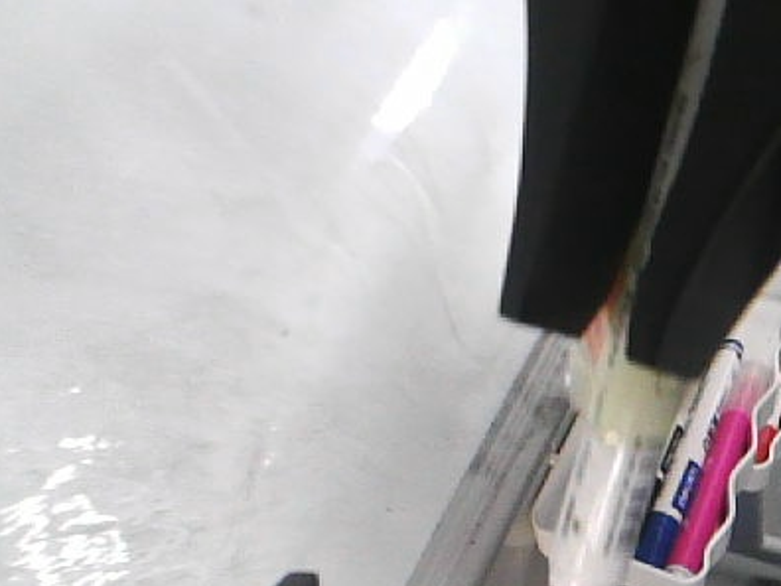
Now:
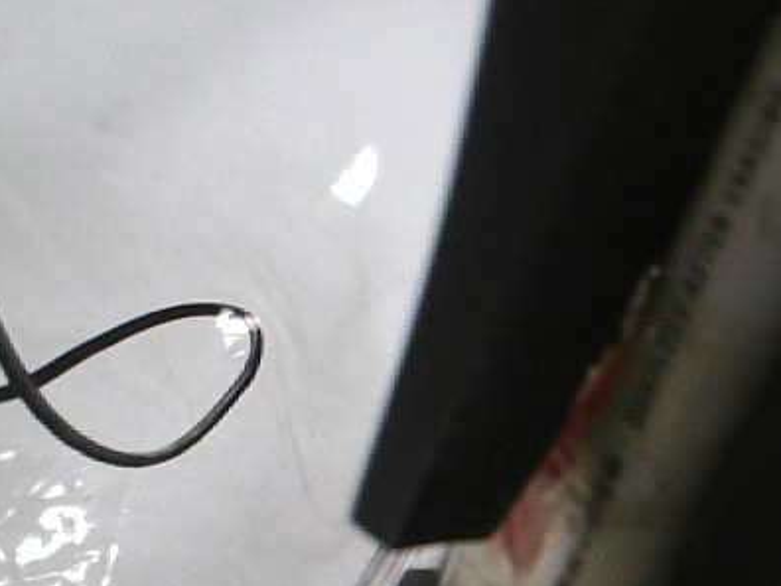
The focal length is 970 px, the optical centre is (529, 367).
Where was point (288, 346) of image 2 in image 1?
[428, 205]
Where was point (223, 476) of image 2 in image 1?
[386, 316]
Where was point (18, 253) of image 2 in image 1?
[208, 129]
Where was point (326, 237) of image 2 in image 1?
[452, 108]
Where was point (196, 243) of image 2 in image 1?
[345, 117]
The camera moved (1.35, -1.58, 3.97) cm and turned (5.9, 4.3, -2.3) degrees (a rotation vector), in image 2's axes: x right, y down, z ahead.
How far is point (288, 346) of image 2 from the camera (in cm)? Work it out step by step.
Same point in image 1: (428, 205)
Lens distortion: small
Without the rotation = (428, 205) rotated by (-5.9, -4.3, 2.3) degrees = (360, 300)
Parallax in x = 360 − 288 = 72 px
Pixels from centre = 360 − 529 = -169 px
Depth = (focal length × move right − pixels from centre × move ahead) / parallax = (970 × 1.35 − (-169) × 3.97) / 72 = (1309.5 − (-670.93)) / 72 = 1980.43 / 72 = 27.5 cm
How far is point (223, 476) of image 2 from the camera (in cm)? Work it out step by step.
Same point in image 1: (386, 316)
Lens distortion: small
Without the rotation = (386, 316) rotated by (-5.9, -4.3, 2.3) degrees = (311, 409)
Parallax in x = 311 − 223 = 88 px
Pixels from centre = 311 − 529 = -218 px
Depth = (focal length × move right − pixels from centre × move ahead) / parallax = (970 × 1.35 − (-218) × 3.97) / 88 = (1309.5 − (-865.46)) / 88 = 2174.96 / 88 = 24.7 cm
